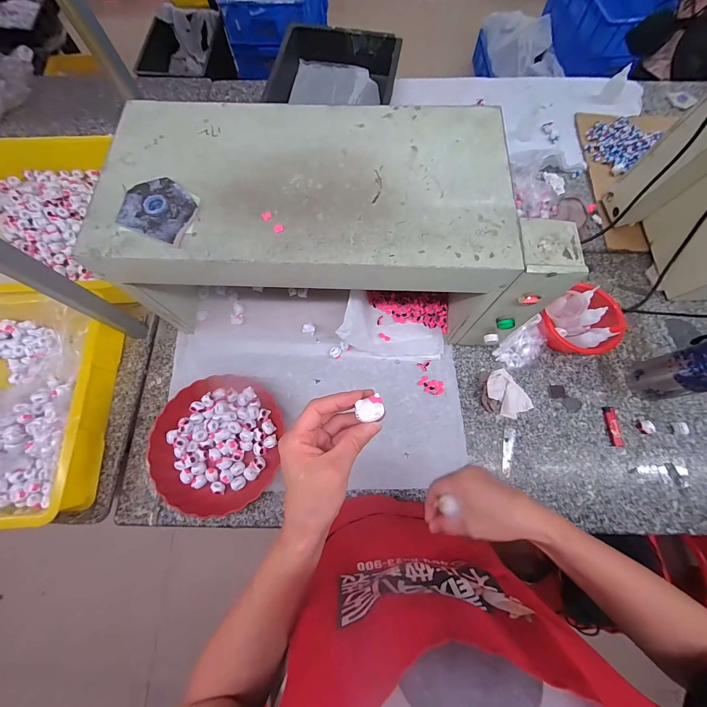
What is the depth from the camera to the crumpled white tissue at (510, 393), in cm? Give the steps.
Edges: (492, 371), (526, 411)
Physical size across the view ≈ 10.6 cm
Apparent size = √((526 − 492)² + (411 − 371)²) = 52 px
Focal length ≈ 300 px
Depth = focal length × physical size / apparent size = 300 × 10.6 / 52 = 61.2 cm
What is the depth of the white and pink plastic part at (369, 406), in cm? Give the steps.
Edges: (354, 409), (385, 409)
Physical size across the view ≈ 2.7 cm
Apparent size = 385 − 354 = 31 px
Depth = focal length × physical size / apparent size = 300 × 2.7 / 31 = 26.1 cm
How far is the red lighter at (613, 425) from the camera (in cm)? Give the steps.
Edges: (607, 406), (618, 447)
Physical size across the view ≈ 8.3 cm
Apparent size = √((618 − 607)² + (447 − 406)²) = 42 px
Depth = focal length × physical size / apparent size = 300 × 8.3 / 42 = 59.3 cm
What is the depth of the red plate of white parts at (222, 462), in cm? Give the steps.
Edges: (216, 375), (216, 518)
Physical size across the view ≈ 27.2 cm
Apparent size = 518 − 375 = 143 px
Depth = focal length × physical size / apparent size = 300 × 27.2 / 143 = 57.1 cm
